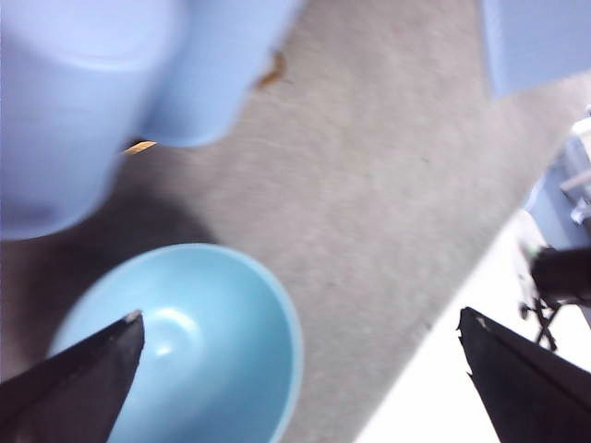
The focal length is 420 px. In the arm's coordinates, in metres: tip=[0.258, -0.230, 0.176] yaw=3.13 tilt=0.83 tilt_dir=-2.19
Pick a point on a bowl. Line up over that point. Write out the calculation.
Bowl: pixel (208, 354)
Going straight down, the gripper lands at: (169, 336)
Offset right in the image: about 0.024 m
Offset up in the image: about -0.011 m
Image right, in the arm's axes = (cos(yaw), sin(yaw)) = (cos(3.13), sin(3.13)) = (-1.000, 0.012)
Image up, in the arm's axes = (-sin(yaw), cos(yaw)) = (-0.012, -1.000)
Move = offset right * image right + offset up * image up = 0.024 * (-1.000, 0.012) + (-0.011) * (-0.012, -1.000) = (-0.024, 0.011) m
Target = tip + move = (0.258, -0.230) + (-0.024, 0.011) = (0.234, -0.219) m
Length of the move = sqrt((-0.024)^2 + 0.011^2) = 0.026 m
Already lined up (within 0.02 m)? 0.026 >= 0.02, so no
